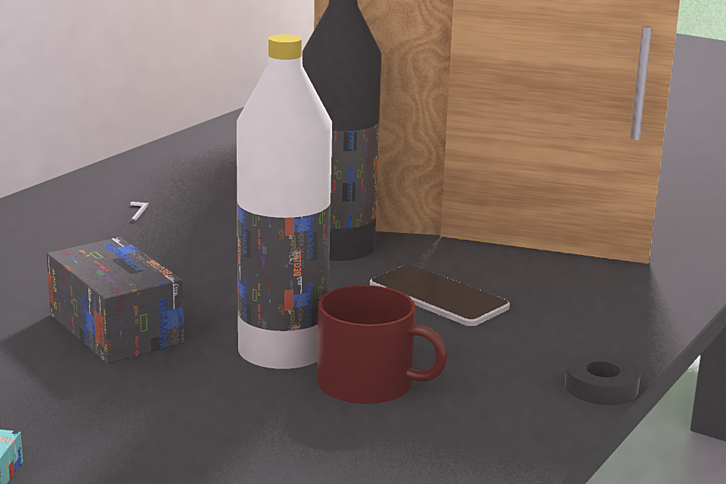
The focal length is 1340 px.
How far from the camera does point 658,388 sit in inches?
50.86

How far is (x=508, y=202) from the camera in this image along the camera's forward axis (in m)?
1.57

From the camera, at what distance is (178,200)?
1702mm

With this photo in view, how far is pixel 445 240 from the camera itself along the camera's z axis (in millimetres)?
1600

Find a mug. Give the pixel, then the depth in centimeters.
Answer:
(370, 349), 120.4 centimeters

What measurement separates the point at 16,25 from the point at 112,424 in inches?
26.29

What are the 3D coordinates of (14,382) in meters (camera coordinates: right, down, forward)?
(-0.323, 0.130, 1.243)

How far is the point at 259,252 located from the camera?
1.24 m

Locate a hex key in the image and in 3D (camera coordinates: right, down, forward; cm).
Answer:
(141, 211), at (-27.3, -3.8, 164.8)

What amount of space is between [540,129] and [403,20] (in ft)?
0.65

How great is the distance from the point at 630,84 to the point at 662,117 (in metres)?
0.05

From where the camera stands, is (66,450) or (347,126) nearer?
(66,450)

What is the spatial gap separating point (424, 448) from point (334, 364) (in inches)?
4.80

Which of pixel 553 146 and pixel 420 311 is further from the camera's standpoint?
pixel 553 146

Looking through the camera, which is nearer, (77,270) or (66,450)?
(66,450)

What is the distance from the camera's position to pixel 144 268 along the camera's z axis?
1.32 metres

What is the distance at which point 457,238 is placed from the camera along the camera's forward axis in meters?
1.60

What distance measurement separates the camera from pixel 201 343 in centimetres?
132.8

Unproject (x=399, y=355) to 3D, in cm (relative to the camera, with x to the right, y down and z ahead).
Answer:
(3.3, 10.3, 122.0)
